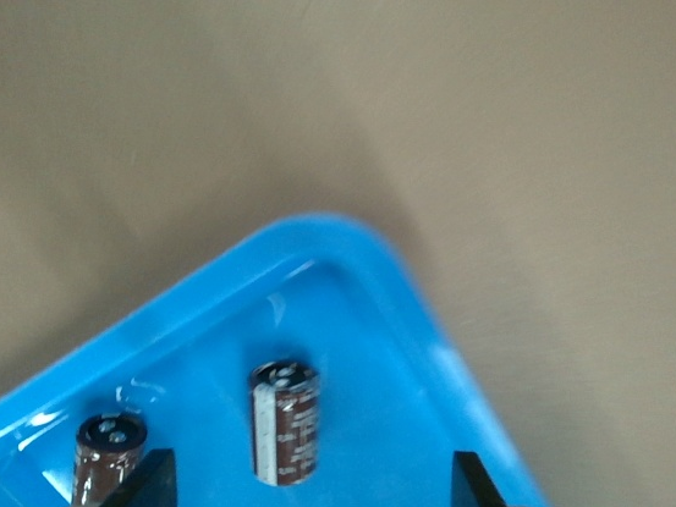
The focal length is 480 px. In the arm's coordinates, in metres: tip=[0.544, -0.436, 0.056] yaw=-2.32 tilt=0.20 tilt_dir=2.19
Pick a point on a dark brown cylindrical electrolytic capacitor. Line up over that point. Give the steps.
Dark brown cylindrical electrolytic capacitor: at (284, 387)
Going straight down, the gripper lands at: (326, 396)
Offset right in the picture: about -0.017 m
Offset up in the picture: about 0.012 m
Picture right, in the arm's axes = (cos(yaw), sin(yaw)) = (cos(-2.32), sin(-2.32)) = (-0.681, -0.732)
Picture up, in the arm's axes = (-sin(yaw), cos(yaw)) = (0.732, -0.681)
Move = offset right * picture right + offset up * picture up = -0.017 * (-0.681, -0.732) + 0.012 * (0.732, -0.681) = (0.020, 0.004) m
Target = tip + move = (0.544, -0.436) + (0.020, 0.004) = (0.564, -0.432) m
Distance to move = sqrt(0.020^2 + 0.004^2) = 0.02040 m
Lined up before the move (within 0.02 m)? 0.02040 >= 0.02, so no
